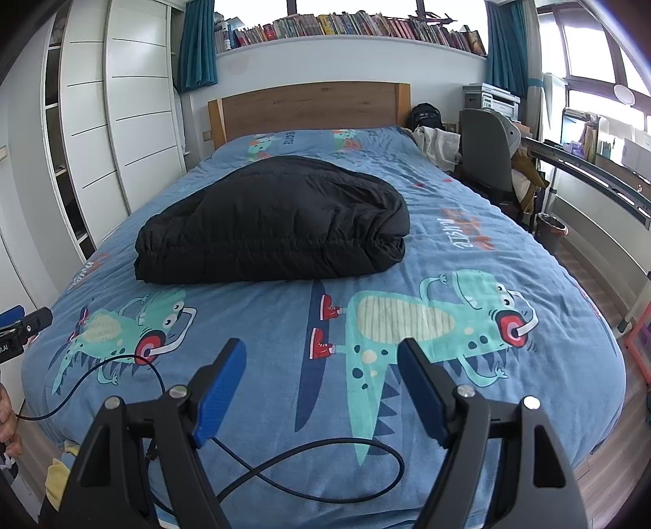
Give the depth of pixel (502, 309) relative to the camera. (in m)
0.322 m
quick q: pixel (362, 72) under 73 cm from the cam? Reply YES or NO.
NO
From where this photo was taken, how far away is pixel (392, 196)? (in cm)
44.0 cm
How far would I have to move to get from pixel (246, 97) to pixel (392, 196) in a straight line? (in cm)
181.2 cm
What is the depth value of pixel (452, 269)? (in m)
0.409 m
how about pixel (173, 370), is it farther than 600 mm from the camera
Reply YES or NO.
NO
